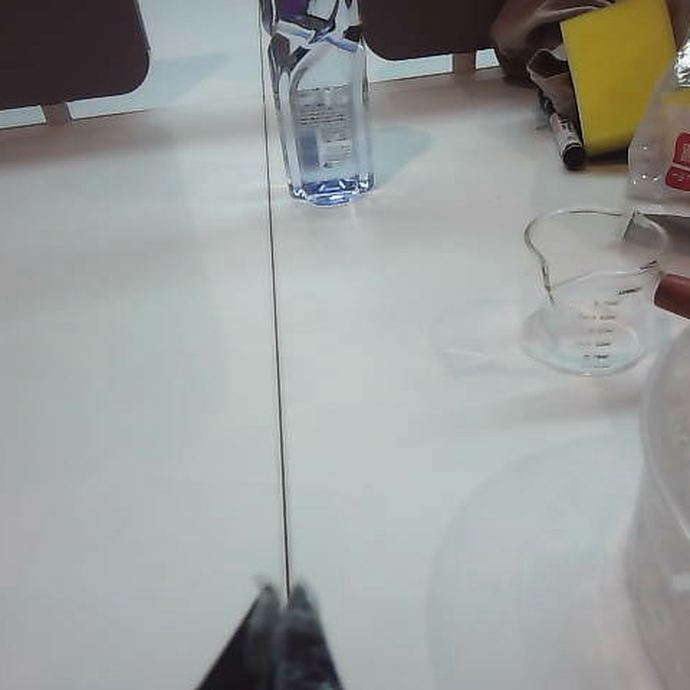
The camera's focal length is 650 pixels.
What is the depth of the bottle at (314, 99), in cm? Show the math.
True size ≈ 5.9 cm
Endpoints: (277, 105), (366, 92)
Size in the image = √((366 - 277)² + (105 - 92)²) = 90 px
Depth = focal length × true size / size in the image = 650 × 5.9 / 90 = 42.6 cm
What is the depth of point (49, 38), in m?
0.580
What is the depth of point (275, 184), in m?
0.488
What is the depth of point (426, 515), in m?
0.242
